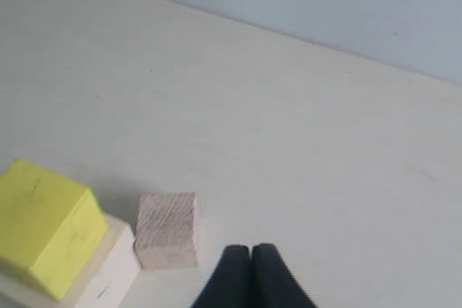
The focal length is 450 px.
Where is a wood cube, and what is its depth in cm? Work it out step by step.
Position in the image: (167, 216)
Edges: (165, 195), (165, 267)
Size in pixels = 267 − 195 = 72 px
Real size ≈ 6.6 cm
Depth = focal length × real size ÷ size in pixels = 450 × 6.6 ÷ 72 = 41.2 cm
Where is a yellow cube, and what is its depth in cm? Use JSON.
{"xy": [38, 225], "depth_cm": 28.5}
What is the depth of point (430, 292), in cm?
40.3
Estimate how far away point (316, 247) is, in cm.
42.6
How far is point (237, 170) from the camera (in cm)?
47.7
